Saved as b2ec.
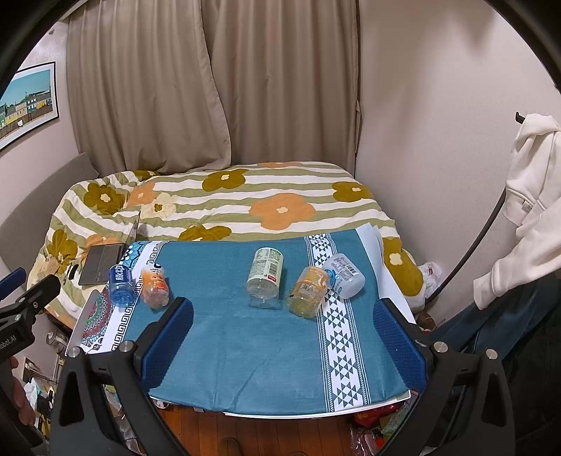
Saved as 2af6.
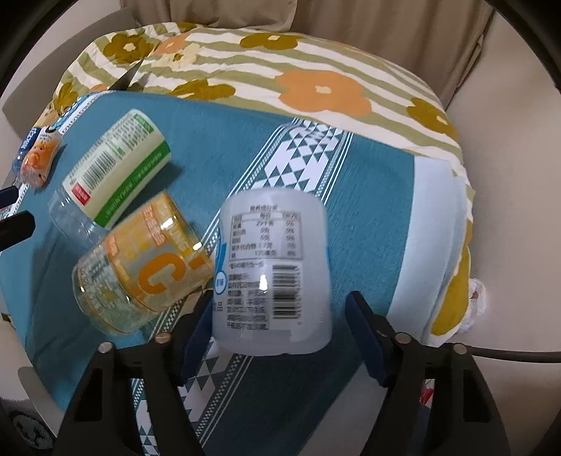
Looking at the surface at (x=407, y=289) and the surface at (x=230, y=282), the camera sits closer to the surface at (x=230, y=282).
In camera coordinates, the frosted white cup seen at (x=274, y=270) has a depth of 3.3 in.
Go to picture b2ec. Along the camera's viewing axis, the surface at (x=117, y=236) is 34.7 in out.
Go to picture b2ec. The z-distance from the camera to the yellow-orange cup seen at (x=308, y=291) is 14.0 in.
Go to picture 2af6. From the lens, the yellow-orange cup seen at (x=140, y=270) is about 3.4 in away.
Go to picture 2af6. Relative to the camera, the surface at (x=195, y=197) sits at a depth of 6.3 in.
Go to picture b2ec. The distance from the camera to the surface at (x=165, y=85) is 39.5 in.
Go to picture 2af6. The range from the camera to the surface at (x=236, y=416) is 4.2 in.
